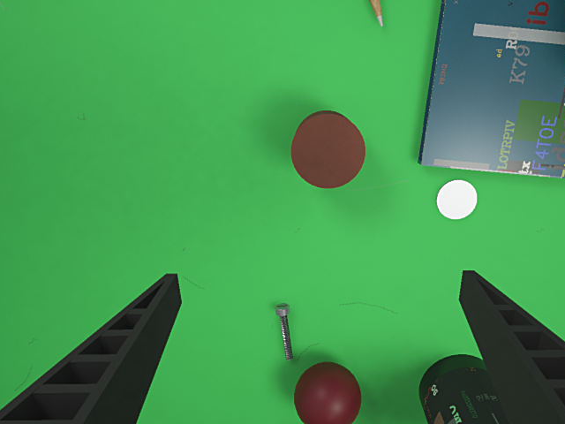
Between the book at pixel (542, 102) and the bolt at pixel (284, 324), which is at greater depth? the bolt
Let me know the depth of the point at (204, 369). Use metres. approx. 0.318 m
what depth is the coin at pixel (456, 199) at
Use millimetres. approx. 275 mm
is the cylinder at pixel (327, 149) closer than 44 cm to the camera yep
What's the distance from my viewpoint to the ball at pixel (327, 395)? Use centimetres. approx. 27.4 cm
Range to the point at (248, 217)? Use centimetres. approx. 28.9 cm
